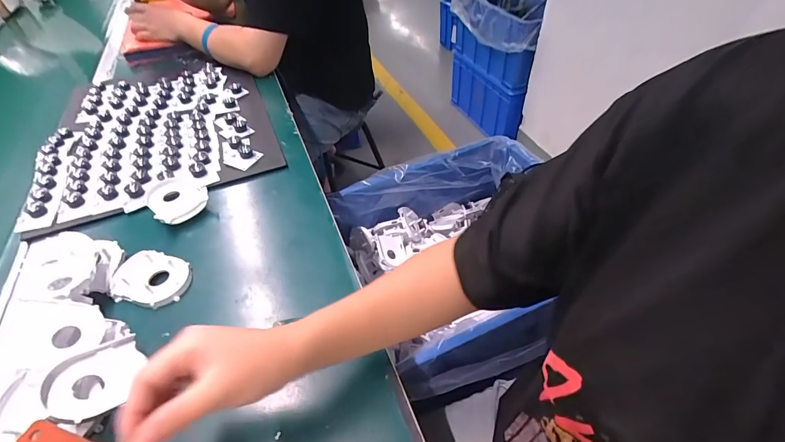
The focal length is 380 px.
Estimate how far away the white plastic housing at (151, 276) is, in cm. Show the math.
Endpoints: (110, 279), (192, 279)
Actual size ≈ 9.6 cm
Size in pixels = 192 - 110 = 82 px
Distance = focal length * actual size / size in pixels = 380 * 9.6 / 82 = 44.5 cm
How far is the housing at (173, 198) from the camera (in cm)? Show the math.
Endpoints: (146, 199), (208, 199)
Actual size ≈ 8.7 cm
Size in pixels = 208 - 146 = 62 px
Distance = focal length * actual size / size in pixels = 380 * 8.7 / 62 = 53.3 cm
